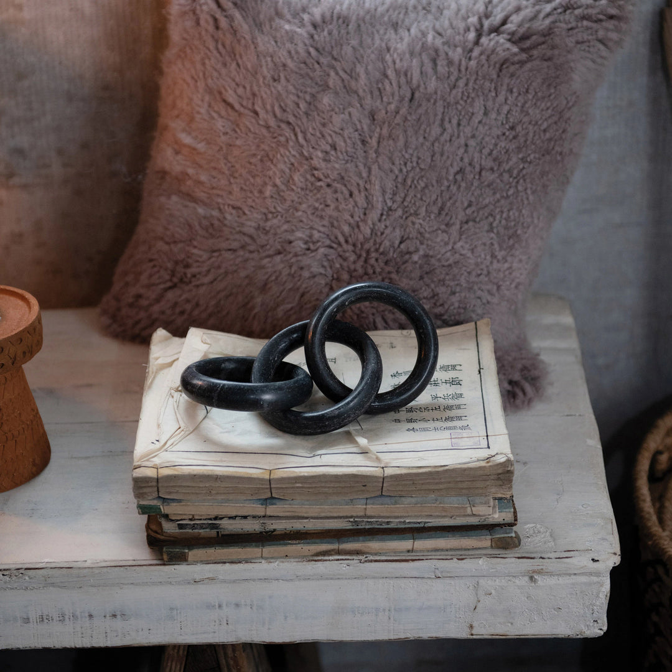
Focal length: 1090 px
### The interlocking stone ring at (x=297, y=385) — depth (metres)? Tell me briefly.
0.698 meters or so.

### The black stone ring at (x=403, y=308) — depth (metres)? Tell me briefly.
0.739 meters or so.

### The worn book cover at (x=332, y=460) — depth (metres)? Tell me briefly.
0.691 meters or so.

### The spot at pixel (x=200, y=203) — depth (metres)? Tell me briefly.
0.867 meters or so.

